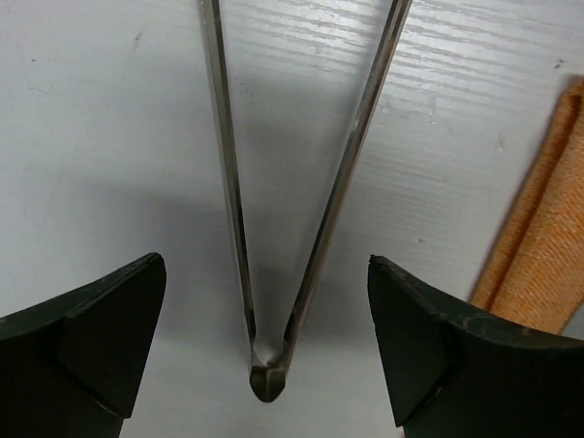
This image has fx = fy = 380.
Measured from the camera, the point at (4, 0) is 0.148 meters away.
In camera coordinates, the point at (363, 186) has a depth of 0.167 meters.
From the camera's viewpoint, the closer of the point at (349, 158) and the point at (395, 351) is the point at (395, 351).
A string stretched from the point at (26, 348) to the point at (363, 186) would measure 0.133 meters.
